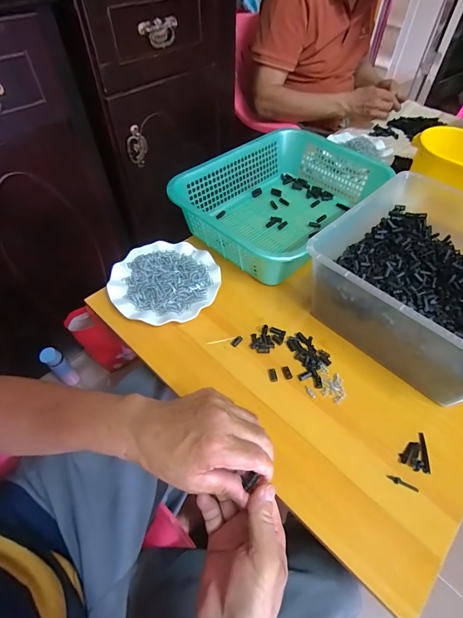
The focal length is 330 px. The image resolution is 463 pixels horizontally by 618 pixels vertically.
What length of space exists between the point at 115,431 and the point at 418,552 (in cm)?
34.6

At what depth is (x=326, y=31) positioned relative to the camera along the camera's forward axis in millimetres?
915

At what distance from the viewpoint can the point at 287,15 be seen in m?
0.863

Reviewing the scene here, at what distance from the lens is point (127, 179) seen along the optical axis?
788 millimetres

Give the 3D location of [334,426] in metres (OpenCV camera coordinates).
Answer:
(0.140, 0.159, 0.433)

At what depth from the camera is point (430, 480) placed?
1.262 feet

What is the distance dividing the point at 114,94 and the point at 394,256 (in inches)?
24.52

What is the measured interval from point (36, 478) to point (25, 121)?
598 mm

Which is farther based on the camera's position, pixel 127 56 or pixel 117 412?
pixel 127 56

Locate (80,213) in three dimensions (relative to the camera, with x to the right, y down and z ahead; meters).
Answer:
(-0.346, -0.219, 0.779)

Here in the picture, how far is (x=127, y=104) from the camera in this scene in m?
0.704

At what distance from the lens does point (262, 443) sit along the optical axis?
297mm

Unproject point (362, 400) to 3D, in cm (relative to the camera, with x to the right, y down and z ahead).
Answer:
(18.7, 13.1, 45.5)

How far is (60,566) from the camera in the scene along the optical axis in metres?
0.398

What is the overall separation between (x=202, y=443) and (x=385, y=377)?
32.6 cm

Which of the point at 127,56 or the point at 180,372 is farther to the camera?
the point at 127,56

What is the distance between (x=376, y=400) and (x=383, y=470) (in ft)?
0.307

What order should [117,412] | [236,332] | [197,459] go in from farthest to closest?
[236,332]
[117,412]
[197,459]

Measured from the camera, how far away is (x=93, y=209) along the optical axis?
2.576 ft

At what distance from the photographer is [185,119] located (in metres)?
0.831

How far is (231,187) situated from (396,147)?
1.757 feet

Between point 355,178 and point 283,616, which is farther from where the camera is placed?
point 355,178

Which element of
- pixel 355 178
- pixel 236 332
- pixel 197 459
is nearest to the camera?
pixel 197 459
